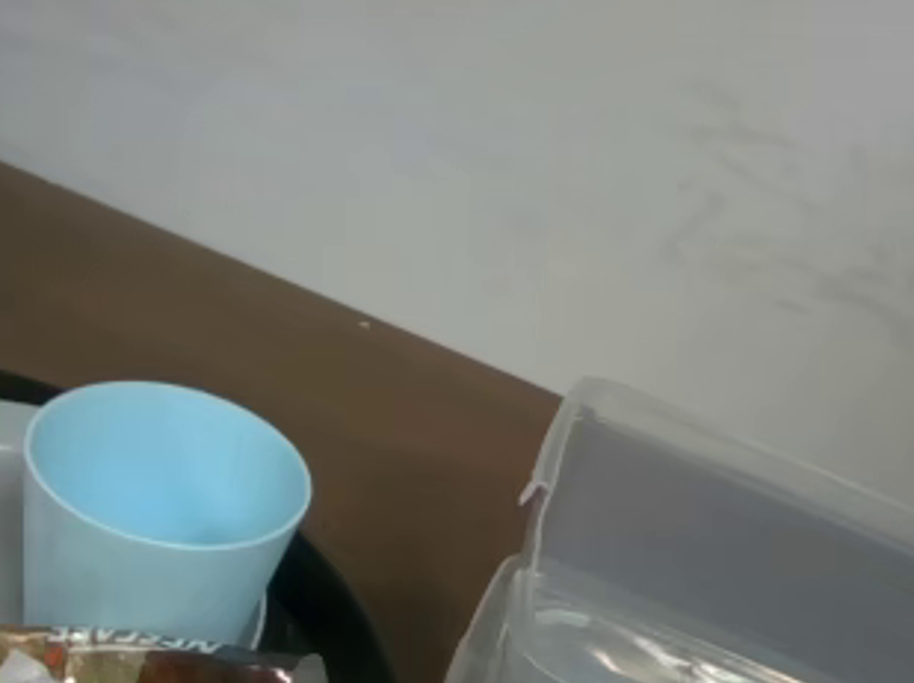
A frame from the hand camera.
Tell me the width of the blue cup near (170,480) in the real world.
72 millimeters
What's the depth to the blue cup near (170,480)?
305 millimeters
